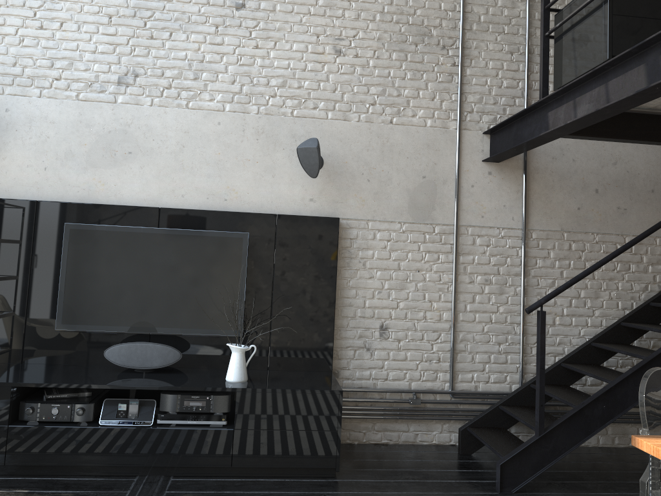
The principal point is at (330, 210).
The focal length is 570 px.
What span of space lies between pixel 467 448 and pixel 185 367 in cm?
217

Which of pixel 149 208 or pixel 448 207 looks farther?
pixel 448 207

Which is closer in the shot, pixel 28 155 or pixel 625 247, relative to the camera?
pixel 625 247

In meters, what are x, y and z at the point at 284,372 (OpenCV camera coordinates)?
(-0.34, 1.19, 4.22)

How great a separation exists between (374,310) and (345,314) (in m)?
0.23

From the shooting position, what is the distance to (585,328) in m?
4.67

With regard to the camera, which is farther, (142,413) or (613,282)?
(613,282)

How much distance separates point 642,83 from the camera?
280 centimetres

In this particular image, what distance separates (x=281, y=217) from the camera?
437 centimetres

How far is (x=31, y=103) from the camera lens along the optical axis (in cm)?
431

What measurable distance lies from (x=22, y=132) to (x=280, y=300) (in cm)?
231

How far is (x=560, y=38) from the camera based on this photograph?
368 centimetres

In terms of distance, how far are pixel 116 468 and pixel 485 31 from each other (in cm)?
425

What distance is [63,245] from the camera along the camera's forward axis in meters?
4.10

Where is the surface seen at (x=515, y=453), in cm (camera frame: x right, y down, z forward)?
(116, 152, 357)

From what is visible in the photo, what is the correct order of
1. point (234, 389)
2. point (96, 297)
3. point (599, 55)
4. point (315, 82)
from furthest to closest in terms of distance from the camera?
point (315, 82) → point (96, 297) → point (234, 389) → point (599, 55)

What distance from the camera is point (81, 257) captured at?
411 centimetres

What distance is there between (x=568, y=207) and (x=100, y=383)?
3771 millimetres

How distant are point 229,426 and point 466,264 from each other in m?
2.19

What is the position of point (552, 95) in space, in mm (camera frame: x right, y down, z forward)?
(1398, -722, 3590)

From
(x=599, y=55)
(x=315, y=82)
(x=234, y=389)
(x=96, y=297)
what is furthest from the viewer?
(x=315, y=82)

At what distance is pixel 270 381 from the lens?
12.7 ft

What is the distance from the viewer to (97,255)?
4.13 m
